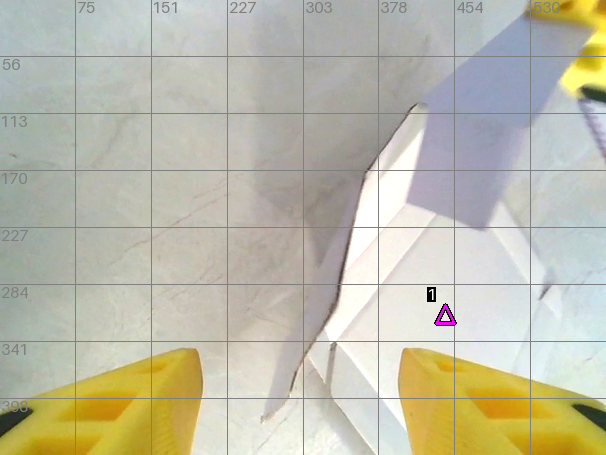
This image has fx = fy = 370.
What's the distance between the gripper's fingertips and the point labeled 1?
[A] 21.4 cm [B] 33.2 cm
A
